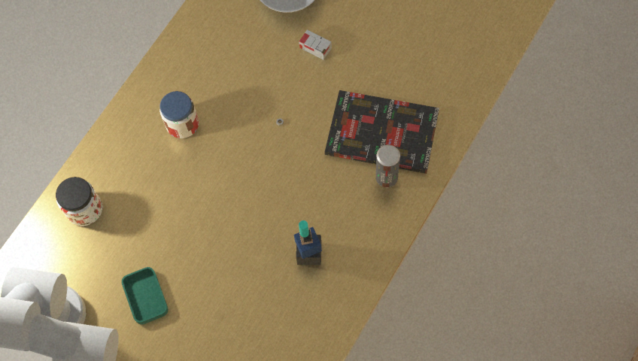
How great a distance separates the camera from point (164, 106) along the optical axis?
92.15 inches

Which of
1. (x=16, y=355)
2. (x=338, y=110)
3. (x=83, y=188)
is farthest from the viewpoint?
(x=16, y=355)

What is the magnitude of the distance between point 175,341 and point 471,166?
1391 millimetres

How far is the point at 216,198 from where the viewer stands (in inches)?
92.86

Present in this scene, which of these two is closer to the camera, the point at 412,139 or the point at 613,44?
the point at 412,139

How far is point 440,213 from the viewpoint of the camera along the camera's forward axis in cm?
321.4

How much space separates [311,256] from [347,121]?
0.365 metres

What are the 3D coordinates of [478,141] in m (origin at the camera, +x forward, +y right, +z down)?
(3.308, 0.529, -0.131)

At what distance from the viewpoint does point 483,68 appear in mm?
2467

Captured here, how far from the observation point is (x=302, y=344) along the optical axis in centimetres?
221.5

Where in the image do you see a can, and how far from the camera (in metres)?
[387,165], 2.233 metres

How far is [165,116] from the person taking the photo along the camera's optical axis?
233.2 cm

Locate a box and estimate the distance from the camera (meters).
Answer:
(315, 44), 2.473 meters

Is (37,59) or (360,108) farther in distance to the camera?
(37,59)

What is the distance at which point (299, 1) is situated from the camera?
2.556 metres

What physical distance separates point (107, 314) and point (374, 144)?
2.420ft

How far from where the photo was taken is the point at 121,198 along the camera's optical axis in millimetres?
2367

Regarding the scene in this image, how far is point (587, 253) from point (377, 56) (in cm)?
110.1

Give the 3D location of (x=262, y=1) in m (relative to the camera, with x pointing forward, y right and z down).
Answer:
(2.519, -0.142, -0.454)
